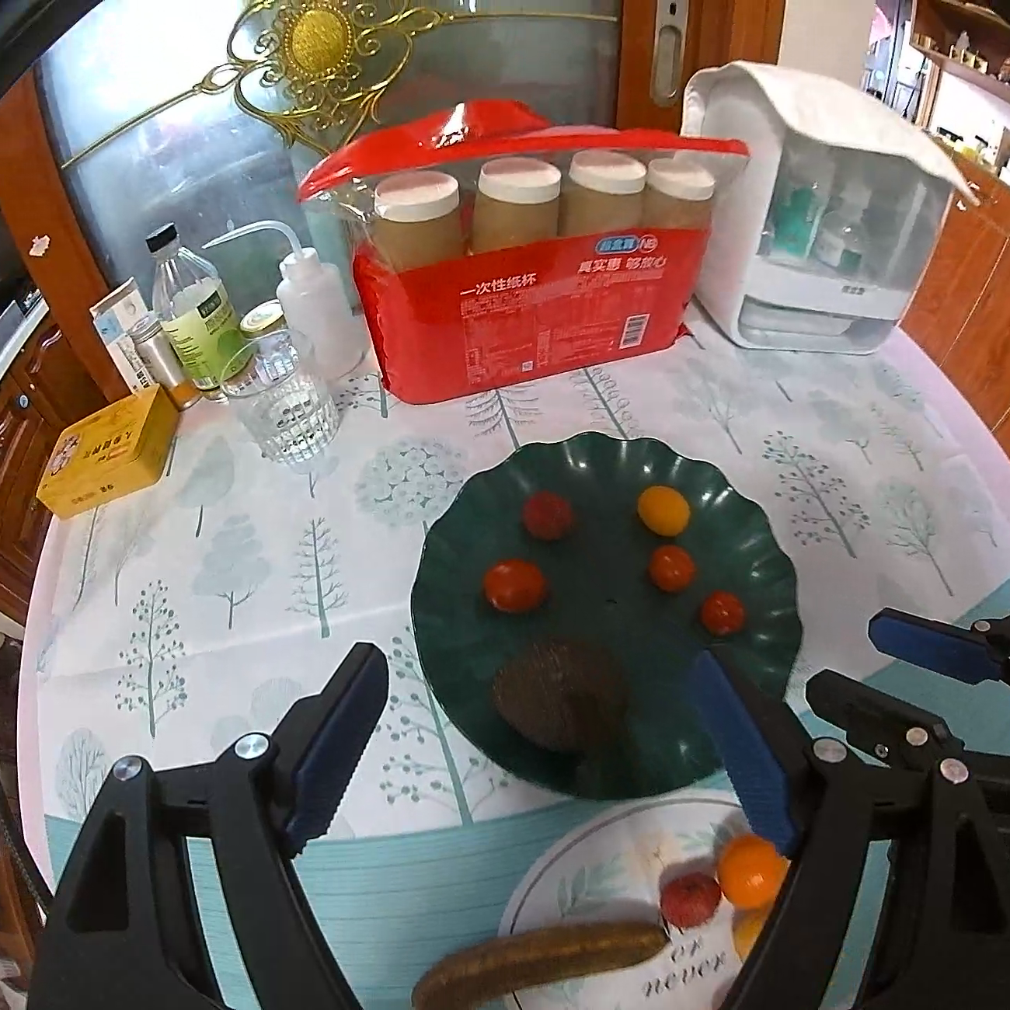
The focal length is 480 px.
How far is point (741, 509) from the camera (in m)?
0.31
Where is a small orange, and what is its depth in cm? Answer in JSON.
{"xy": [661, 506], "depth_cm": 30.5}
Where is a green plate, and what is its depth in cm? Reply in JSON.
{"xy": [600, 597], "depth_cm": 29.7}
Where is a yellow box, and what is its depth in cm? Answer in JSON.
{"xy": [134, 457], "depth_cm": 32.6}
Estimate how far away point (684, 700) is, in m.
0.26
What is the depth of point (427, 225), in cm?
24.5
